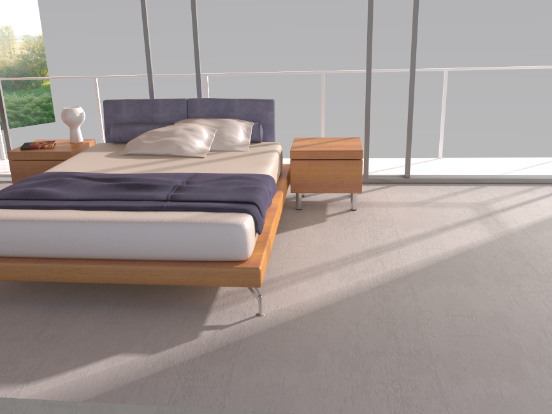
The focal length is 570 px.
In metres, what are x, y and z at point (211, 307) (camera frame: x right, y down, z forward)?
(-0.40, 0.62, 3.44)

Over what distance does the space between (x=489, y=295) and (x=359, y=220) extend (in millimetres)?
1537

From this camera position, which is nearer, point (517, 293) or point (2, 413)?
point (2, 413)

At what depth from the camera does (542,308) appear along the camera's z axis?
132 inches

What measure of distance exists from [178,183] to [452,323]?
1.98 m

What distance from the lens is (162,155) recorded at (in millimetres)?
4851

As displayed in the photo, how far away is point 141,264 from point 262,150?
6.34 feet

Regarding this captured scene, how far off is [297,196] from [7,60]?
21.3 meters

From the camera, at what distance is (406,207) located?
5155 mm

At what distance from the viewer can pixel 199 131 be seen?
496 centimetres

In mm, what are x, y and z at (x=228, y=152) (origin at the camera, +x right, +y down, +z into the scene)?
(-413, -474, 4901)

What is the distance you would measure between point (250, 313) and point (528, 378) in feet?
4.94

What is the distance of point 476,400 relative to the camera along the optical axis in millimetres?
2577

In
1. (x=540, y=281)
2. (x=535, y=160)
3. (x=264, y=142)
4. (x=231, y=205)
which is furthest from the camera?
(x=535, y=160)

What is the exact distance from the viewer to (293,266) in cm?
399

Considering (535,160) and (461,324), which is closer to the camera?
(461,324)

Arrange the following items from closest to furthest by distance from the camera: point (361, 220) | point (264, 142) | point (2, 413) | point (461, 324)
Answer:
1. point (2, 413)
2. point (461, 324)
3. point (361, 220)
4. point (264, 142)

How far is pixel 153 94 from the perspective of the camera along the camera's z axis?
19.1 feet

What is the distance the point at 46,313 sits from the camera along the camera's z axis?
342 cm

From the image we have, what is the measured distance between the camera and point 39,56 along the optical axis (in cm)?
2327

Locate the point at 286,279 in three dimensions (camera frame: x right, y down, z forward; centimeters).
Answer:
(7, 49, 380)

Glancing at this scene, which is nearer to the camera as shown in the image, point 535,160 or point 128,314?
point 128,314

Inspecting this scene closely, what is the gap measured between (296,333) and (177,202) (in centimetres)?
111
